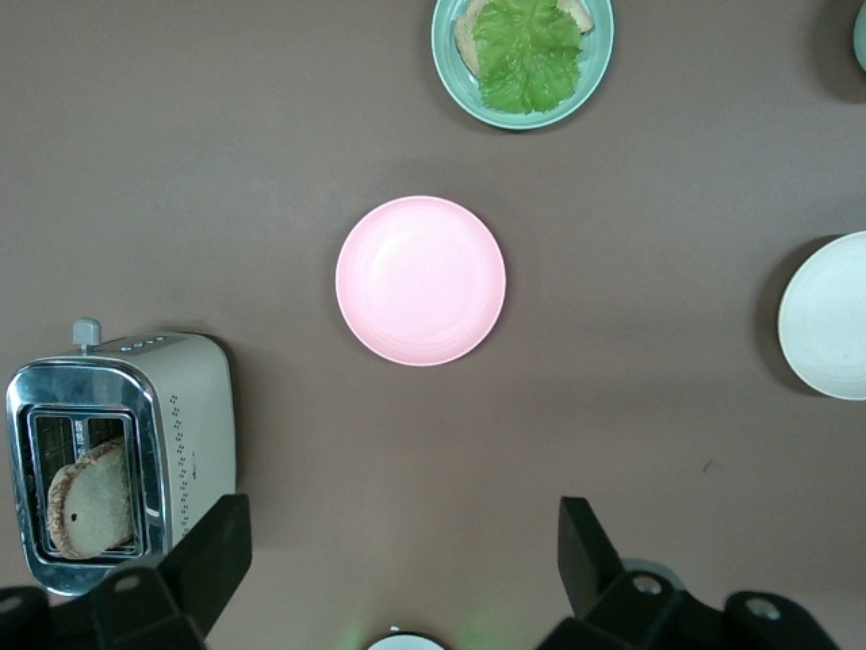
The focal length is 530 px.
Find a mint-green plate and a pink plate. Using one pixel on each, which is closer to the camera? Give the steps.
Mint-green plate: pixel (597, 44), depth ≈ 56.6 cm
Pink plate: pixel (420, 264), depth ≈ 62.9 cm
Compare the depths: 56.6 < 62.9
Closer to the camera: mint-green plate
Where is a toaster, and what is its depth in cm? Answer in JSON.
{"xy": [154, 389], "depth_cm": 49.8}
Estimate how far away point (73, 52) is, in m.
0.61
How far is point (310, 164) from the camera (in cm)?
61.9
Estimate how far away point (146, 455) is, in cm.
50.1
